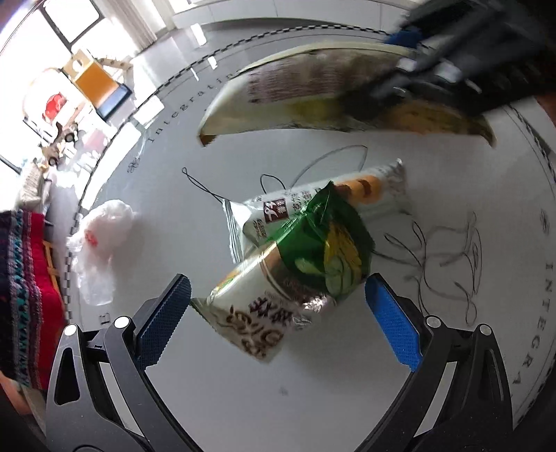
### Could you work out the distance between the silver wrapper at column 365, row 194 and the white plastic bag at column 101, row 236?
0.228 m

### From the camera, how far is the silver wrapper at column 365, row 194?
0.124 m

### Looking at this photo, what's the depth of the white plastic bag at column 101, row 236?
0.155 m

### Depth reading at the surface at column 281, row 146?
0.181 m

